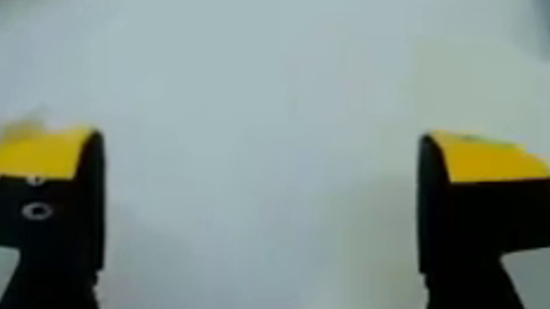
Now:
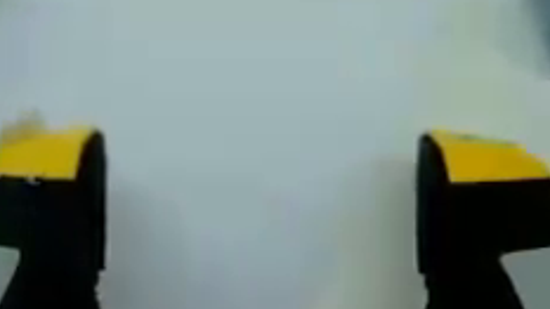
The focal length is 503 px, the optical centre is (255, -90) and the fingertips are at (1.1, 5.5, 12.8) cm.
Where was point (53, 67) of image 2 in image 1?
[90, 62]
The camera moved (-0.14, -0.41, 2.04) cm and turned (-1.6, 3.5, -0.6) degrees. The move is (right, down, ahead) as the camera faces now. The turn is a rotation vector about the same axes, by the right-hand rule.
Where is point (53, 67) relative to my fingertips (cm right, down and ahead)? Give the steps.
In image 1: (90, 62)
Lens distortion: too large to triangulate
Depth by eye ≈ 16.4 cm
Right of the camera ≈ -7.3 cm
Down from the camera ≈ 5.7 cm
From the fingertips = (right, down, depth) - fingertips = (-7.3, 5.7, 16.4) - (1.1, 5.5, 12.8) = (-8.4, 0.2, 3.6) cm
Is that point where the fingertips would close? no
